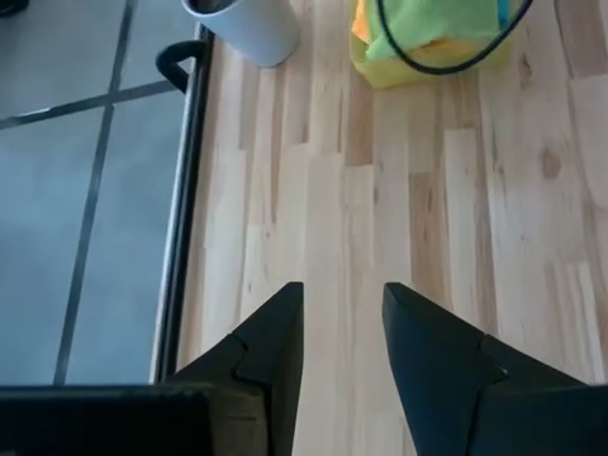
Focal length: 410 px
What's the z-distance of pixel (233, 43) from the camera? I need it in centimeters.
The depth is 58.7 centimeters.
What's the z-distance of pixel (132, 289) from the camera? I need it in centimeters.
The depth is 186.0 centimeters.
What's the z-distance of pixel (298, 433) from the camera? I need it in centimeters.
The depth is 47.3 centimeters.
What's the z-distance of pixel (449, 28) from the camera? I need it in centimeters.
The depth is 45.5 centimeters.
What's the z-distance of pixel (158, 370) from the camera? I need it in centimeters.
The depth is 56.7 centimeters.
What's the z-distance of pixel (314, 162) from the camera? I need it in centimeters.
The depth is 56.2 centimeters.
